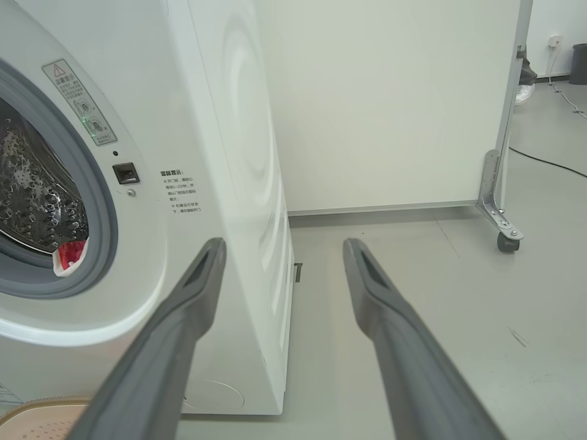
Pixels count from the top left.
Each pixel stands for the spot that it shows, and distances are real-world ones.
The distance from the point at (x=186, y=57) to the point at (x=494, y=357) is 28.1 inches.
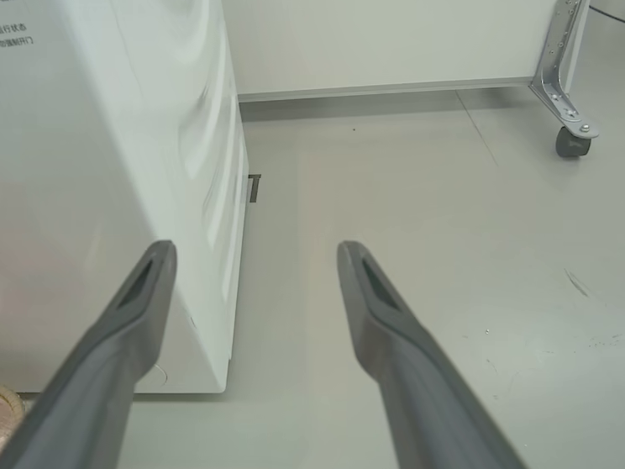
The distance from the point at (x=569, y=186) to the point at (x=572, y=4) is 12.9 inches.
